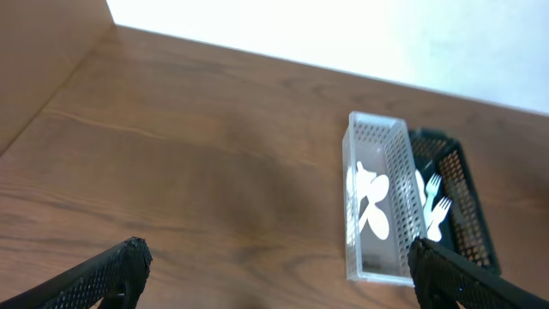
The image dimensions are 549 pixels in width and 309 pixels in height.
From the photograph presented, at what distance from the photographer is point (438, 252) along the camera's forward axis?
0.081 m

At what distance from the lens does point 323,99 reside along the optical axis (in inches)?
29.47

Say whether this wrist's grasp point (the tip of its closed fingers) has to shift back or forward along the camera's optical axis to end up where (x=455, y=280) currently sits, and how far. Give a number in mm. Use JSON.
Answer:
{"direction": "back", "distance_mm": 25}

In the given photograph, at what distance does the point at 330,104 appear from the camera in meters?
0.742

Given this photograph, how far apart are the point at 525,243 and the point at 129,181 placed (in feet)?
2.751

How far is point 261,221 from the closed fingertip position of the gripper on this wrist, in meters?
0.460

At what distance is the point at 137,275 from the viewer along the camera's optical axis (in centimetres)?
9.1

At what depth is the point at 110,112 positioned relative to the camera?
25.19 inches

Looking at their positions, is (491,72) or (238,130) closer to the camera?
(238,130)

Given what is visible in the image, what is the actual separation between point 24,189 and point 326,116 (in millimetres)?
656

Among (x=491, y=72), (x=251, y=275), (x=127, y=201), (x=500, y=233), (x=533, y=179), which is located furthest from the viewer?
(x=491, y=72)

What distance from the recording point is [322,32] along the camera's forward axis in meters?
0.731

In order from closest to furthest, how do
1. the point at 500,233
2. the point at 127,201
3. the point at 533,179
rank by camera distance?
the point at 127,201 < the point at 500,233 < the point at 533,179

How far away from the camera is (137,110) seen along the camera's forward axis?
65.1 cm

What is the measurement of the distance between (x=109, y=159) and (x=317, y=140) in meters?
0.458

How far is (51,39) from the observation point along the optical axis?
61.4 cm

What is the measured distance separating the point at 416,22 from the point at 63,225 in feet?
2.844

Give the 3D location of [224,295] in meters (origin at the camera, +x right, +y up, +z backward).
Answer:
(-0.088, -0.237, -0.466)

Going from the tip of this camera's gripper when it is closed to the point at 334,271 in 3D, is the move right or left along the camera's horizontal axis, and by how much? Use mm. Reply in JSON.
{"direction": "right", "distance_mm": 109}

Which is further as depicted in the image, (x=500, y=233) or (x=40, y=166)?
(x=500, y=233)

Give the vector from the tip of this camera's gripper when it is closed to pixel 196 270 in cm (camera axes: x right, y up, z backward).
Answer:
(-13.8, -16.7, -38.6)

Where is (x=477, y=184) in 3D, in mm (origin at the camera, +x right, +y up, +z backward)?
(480, -72, -659)

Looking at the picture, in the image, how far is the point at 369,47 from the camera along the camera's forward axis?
74.5 cm

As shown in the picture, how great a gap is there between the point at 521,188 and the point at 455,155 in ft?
0.749

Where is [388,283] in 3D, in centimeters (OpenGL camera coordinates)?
(20.7, -23.8, -51.2)

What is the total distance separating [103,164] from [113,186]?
2.36 inches
